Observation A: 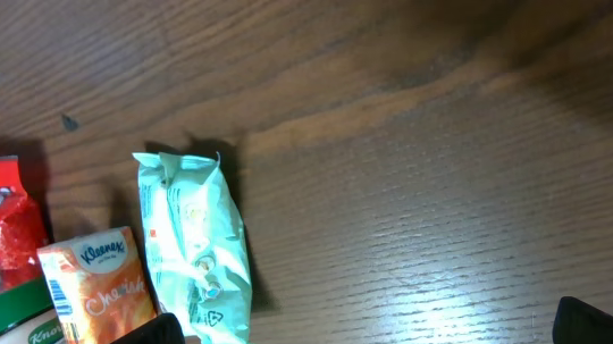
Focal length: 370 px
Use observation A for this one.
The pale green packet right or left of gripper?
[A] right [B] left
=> [B] left
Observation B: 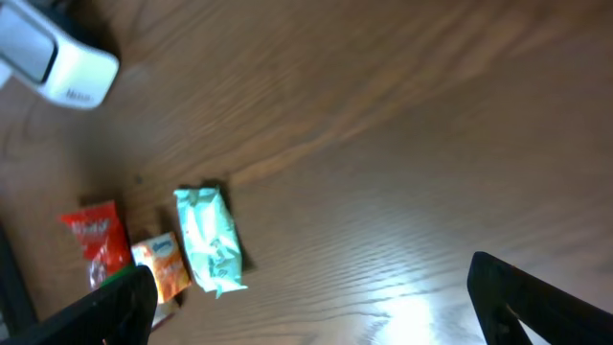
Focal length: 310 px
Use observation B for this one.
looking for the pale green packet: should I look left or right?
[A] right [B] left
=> [B] left
